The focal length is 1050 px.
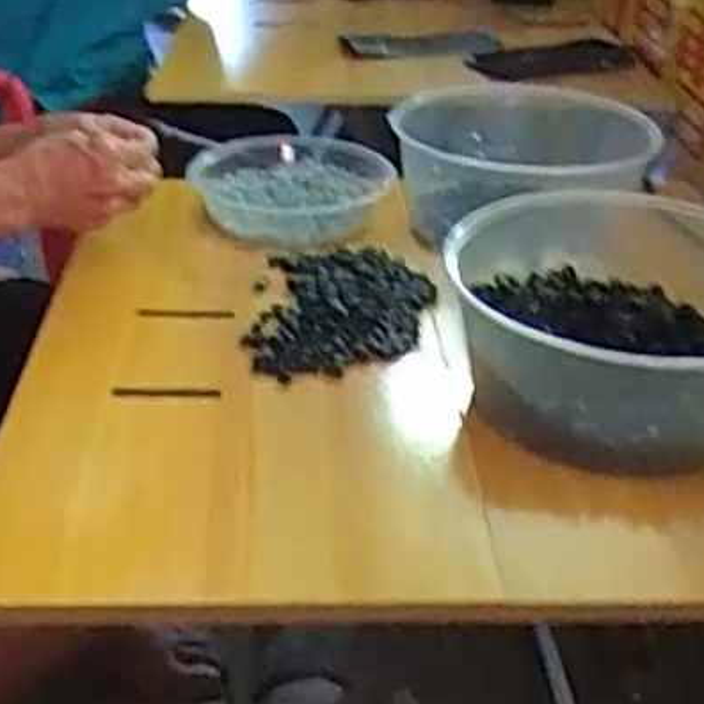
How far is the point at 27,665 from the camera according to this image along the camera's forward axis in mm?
1174

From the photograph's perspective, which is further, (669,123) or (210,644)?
(669,123)

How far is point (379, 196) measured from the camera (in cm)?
97.1

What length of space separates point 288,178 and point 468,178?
7.22 inches

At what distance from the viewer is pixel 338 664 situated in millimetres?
1121

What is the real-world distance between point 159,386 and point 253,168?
0.372m

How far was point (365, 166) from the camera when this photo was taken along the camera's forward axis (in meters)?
1.053

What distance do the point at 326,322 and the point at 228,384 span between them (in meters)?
0.116

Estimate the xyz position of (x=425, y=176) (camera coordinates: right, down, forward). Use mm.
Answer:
(72, -172, 1039)

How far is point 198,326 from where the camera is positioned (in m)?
0.819

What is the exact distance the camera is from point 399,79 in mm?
1314

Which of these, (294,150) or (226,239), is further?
(294,150)

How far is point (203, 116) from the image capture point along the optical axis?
1225 mm

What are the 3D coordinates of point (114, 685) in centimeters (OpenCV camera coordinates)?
(-26.3, 36.9, 116.4)

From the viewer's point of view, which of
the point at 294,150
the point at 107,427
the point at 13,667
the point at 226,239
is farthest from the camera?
the point at 13,667

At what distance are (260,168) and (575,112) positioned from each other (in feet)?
1.173

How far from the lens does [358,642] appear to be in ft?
3.653

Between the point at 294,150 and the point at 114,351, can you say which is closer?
the point at 114,351

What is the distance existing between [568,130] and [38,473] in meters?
0.700

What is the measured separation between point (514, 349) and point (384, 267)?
23.7 cm

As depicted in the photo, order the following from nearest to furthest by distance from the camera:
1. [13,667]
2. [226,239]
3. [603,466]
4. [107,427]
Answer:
[603,466]
[107,427]
[226,239]
[13,667]

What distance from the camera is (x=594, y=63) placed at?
1.411 metres

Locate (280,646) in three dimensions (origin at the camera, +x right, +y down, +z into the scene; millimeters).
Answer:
(-77, 314, 1128)
